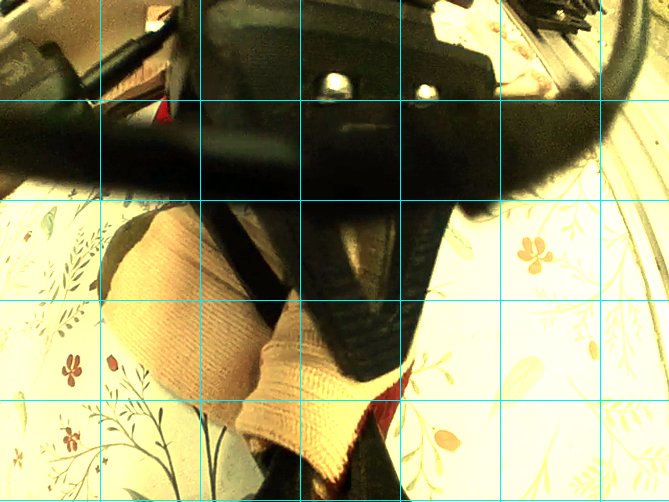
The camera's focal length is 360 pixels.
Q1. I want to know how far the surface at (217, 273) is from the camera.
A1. Approximately 0.134 m

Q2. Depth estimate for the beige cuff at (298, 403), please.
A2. Approximately 0.075 m

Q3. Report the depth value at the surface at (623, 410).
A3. Approximately 0.098 m

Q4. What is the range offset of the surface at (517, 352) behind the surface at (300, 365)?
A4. Approximately 0.037 m

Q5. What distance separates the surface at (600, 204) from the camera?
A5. Approximately 0.146 m

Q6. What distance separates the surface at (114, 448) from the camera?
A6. Approximately 0.119 m

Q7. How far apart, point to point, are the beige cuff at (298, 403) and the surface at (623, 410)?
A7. Approximately 0.129 m

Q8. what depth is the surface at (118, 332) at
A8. Approximately 0.142 m

